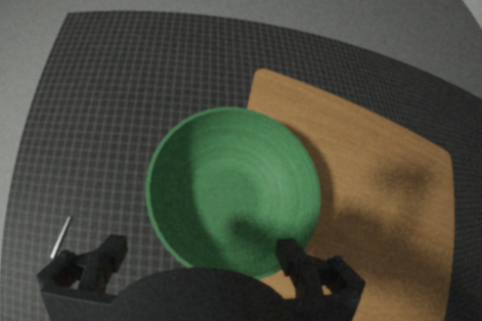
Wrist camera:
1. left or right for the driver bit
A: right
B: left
B
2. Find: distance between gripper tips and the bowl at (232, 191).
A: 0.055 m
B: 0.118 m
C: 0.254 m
B
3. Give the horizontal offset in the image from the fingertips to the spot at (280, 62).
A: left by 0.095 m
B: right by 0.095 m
B
